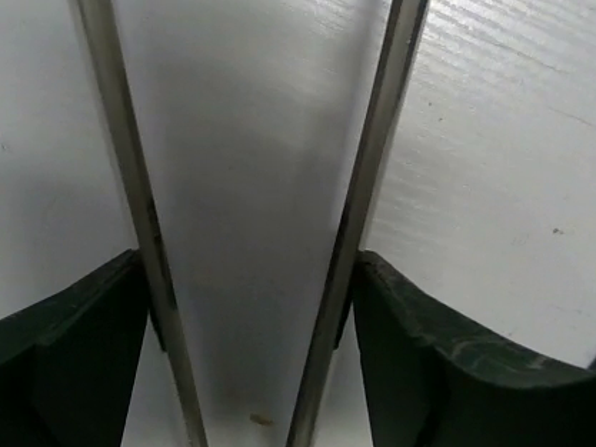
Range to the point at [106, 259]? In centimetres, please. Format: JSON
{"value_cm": 14.6}
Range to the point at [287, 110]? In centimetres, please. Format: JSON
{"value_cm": 13.6}
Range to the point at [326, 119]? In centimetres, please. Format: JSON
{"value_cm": 13.7}
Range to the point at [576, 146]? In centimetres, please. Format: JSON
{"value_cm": 14.5}
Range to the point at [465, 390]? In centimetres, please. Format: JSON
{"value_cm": 6.4}
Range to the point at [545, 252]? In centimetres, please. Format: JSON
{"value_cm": 15.6}
